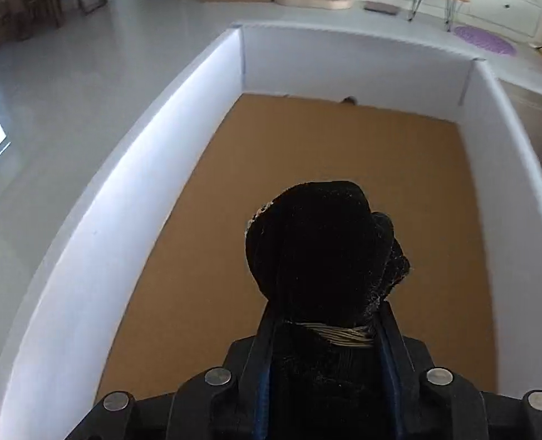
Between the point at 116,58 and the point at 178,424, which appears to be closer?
the point at 178,424

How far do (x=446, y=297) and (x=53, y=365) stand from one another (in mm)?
294

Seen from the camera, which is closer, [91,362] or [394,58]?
[91,362]

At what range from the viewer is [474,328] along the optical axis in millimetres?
224

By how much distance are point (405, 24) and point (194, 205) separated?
2381 millimetres

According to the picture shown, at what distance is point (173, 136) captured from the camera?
0.309 metres

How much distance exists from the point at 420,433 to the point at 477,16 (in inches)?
119.59

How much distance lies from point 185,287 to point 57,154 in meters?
1.627

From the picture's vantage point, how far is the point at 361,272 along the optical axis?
9.9 centimetres

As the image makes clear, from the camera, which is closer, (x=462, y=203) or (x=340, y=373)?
(x=340, y=373)

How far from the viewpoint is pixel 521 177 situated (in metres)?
0.213

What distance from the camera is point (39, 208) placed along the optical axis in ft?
4.139

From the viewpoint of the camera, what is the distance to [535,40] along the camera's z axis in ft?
6.257

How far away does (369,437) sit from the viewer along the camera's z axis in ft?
0.261

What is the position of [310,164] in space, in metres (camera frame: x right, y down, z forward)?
(0.039, -0.057, 0.345)

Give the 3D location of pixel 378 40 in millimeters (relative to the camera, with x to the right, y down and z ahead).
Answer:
(112, -201, 331)

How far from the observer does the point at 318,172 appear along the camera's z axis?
1.110 feet

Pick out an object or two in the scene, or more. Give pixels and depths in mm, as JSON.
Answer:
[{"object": "large white-walled box", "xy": [522, 173], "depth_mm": 212}, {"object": "black velvet pouch", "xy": [327, 251], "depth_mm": 101}]
